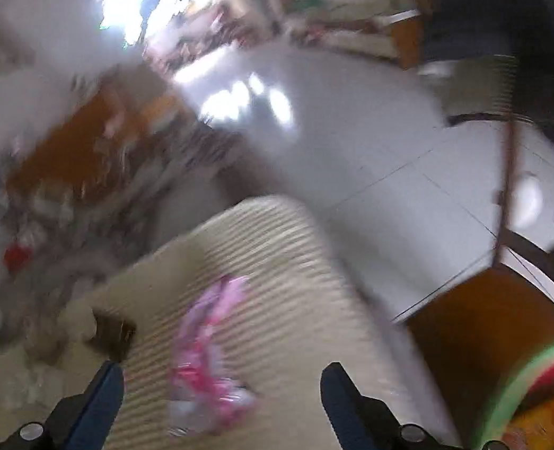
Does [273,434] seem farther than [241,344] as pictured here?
No

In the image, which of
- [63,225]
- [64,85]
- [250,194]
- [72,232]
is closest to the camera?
[250,194]

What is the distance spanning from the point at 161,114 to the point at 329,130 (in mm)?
1031

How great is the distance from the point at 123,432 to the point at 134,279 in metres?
0.20

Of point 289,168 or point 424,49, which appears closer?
point 424,49

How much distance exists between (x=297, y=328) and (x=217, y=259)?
0.13 metres

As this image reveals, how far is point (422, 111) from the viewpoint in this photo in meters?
1.70

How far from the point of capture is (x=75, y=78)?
282.8cm

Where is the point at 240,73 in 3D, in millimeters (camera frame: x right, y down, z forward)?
(-348, -1762, 3468)

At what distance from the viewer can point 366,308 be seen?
0.26 metres

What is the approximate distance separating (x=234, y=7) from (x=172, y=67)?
1.39 metres

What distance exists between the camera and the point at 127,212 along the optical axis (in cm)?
54.2

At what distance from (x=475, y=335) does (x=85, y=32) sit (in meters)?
3.95

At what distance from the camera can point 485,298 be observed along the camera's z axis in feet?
1.67

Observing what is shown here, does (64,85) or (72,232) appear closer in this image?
(72,232)

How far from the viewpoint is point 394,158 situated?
1.53 metres

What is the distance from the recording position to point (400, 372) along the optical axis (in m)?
0.20

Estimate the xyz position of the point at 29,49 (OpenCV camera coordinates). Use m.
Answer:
(-2.249, -1.912, 2.180)

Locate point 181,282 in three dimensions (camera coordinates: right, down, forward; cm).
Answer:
(-10.6, 6.3, 34.9)

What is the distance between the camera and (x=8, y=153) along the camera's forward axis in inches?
44.72

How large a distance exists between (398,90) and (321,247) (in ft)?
6.73

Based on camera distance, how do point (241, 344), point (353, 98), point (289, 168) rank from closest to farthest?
point (241, 344)
point (289, 168)
point (353, 98)

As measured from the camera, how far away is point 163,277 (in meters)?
0.37
